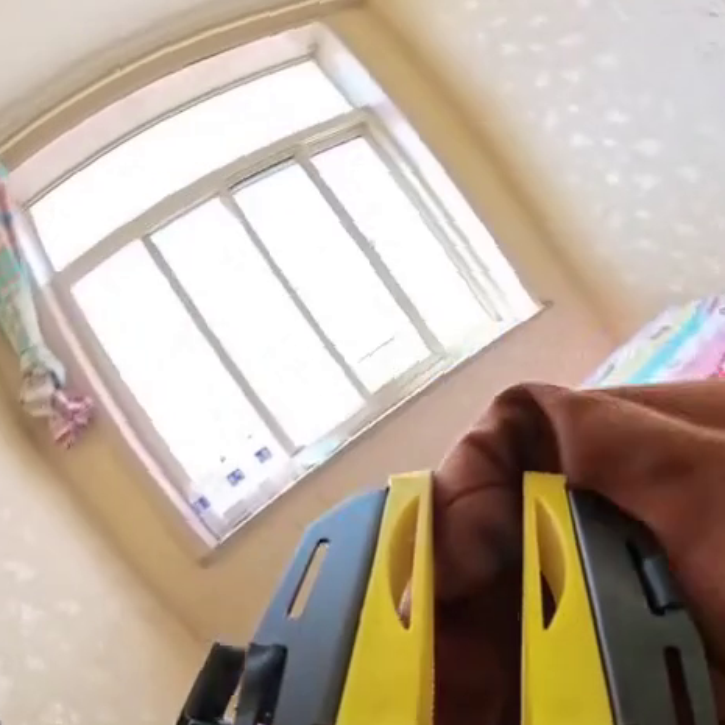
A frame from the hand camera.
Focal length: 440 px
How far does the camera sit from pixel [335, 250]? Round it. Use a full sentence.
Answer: Relative to the camera, pixel [335, 250] sits at a depth of 2.1 meters.
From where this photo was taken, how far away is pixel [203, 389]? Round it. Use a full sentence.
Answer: In this image, the depth of pixel [203, 389] is roughly 1.9 meters.
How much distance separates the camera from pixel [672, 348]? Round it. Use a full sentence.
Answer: In this image, the depth of pixel [672, 348] is roughly 1.1 meters.
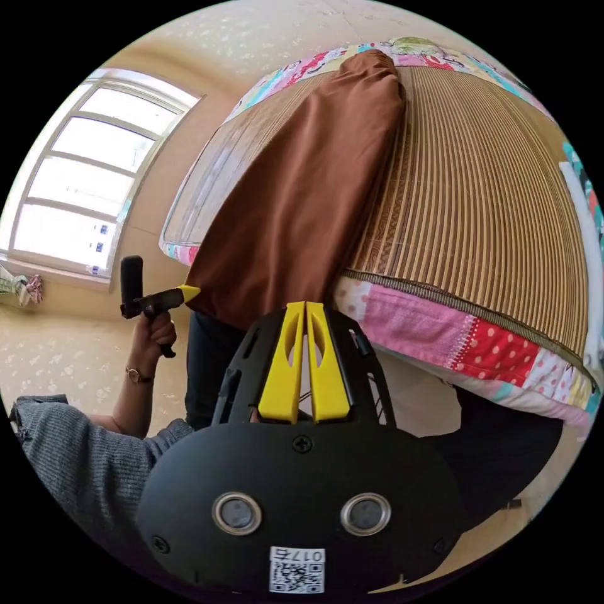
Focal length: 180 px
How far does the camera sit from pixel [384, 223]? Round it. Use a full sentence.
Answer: Relative to the camera, pixel [384, 223] sits at a depth of 0.2 meters.
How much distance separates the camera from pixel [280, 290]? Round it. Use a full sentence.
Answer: In this image, the depth of pixel [280, 290] is roughly 0.2 meters.
